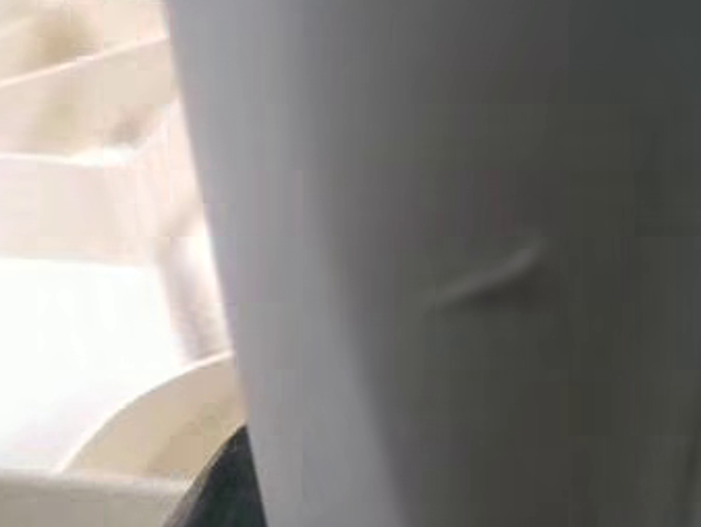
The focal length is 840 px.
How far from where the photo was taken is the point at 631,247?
4.8 centimetres

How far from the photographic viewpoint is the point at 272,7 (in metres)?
0.050

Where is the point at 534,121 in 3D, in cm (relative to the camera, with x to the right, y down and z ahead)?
(1.0, -0.8, 4.7)

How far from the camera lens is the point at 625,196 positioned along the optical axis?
4.7 centimetres

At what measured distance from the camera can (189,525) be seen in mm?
66

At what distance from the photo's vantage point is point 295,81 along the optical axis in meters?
0.051

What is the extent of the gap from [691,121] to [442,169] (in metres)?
0.014

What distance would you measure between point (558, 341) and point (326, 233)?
0.64 inches

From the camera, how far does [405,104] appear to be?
4.9 cm

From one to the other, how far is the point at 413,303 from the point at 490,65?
15 millimetres

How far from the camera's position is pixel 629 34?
0.044 metres

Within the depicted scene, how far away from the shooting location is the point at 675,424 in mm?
51

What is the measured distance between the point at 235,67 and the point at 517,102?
0.059ft

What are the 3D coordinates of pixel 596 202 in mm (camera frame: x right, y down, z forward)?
(14, -4, 47)

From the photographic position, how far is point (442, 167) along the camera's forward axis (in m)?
0.049

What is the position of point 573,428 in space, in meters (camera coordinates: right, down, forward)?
(0.014, 0.011, 0.052)
